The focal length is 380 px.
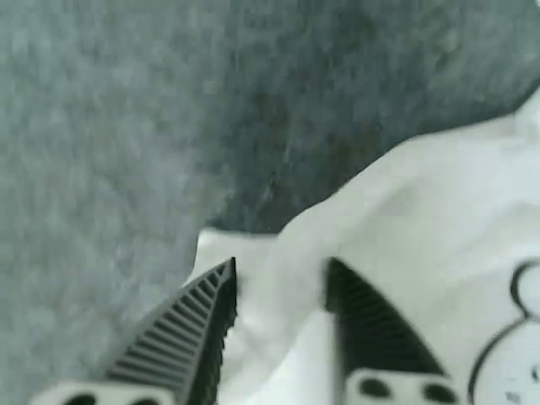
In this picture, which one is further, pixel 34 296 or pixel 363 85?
pixel 34 296

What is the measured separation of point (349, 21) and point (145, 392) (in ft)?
0.437

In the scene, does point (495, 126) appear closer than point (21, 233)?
Yes

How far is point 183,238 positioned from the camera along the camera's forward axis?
163mm

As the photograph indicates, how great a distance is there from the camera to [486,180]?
131 mm

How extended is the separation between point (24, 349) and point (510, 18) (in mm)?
245

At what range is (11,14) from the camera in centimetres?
14.6

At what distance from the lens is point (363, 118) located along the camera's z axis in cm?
14.7

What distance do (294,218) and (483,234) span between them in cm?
6.8

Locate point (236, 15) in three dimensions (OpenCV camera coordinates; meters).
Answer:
(-0.012, -0.070, 0.142)

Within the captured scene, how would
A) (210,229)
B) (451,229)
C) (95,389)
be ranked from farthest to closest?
(210,229)
(451,229)
(95,389)

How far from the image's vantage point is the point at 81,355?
0.177 meters

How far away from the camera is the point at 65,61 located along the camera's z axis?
0.148 m

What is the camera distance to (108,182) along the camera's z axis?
159 millimetres

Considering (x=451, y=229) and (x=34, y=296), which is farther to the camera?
(x=34, y=296)

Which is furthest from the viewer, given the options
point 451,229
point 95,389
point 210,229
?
point 210,229

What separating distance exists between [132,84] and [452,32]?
121 mm

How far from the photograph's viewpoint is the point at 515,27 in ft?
0.446

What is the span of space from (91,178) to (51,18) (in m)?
0.062

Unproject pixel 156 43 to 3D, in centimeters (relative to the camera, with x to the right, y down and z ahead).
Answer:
(-4.3, -6.1, 14.5)

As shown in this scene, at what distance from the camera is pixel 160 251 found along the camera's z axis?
0.165 m

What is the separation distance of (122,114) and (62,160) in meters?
0.033

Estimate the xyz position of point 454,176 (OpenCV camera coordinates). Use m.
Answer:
(0.064, -0.009, 0.133)
